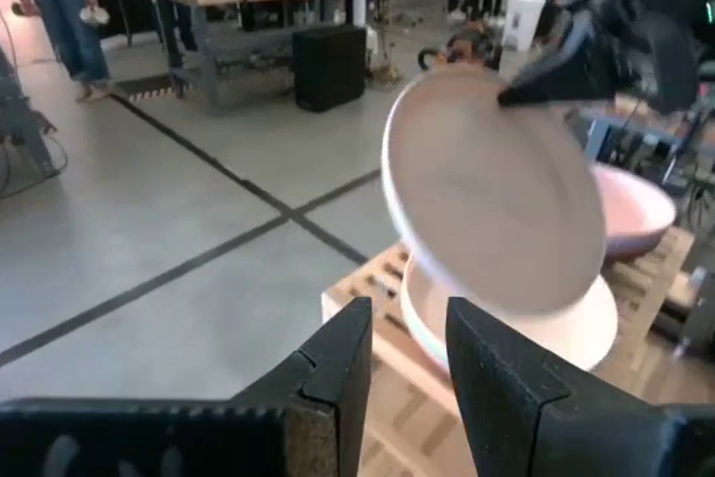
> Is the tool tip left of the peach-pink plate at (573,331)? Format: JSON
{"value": true}
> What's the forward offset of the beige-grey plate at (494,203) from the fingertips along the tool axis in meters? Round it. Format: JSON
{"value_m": 0.21}
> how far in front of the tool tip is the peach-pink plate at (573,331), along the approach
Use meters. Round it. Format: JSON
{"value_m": 0.25}
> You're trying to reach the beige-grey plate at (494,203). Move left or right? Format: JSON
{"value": "right"}
